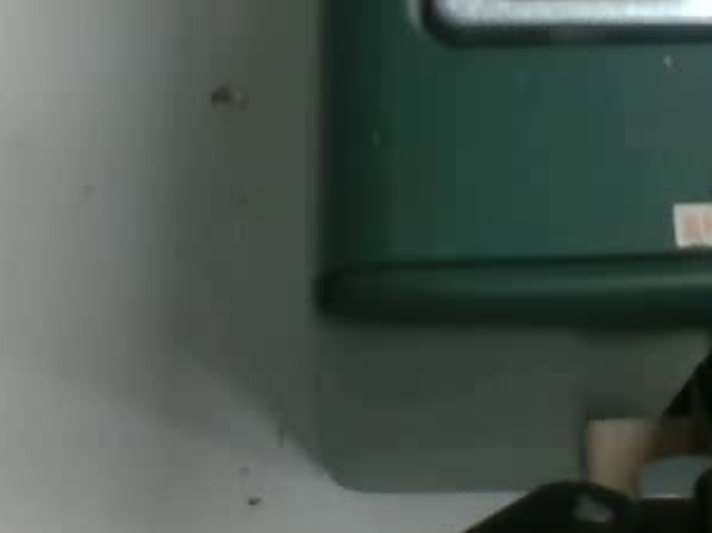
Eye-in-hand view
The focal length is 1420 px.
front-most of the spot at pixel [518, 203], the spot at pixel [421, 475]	the spot at pixel [518, 203]
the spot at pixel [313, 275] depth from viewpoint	8.0 inches
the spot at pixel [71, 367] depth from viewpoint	14.2 inches
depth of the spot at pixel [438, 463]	11.9 inches
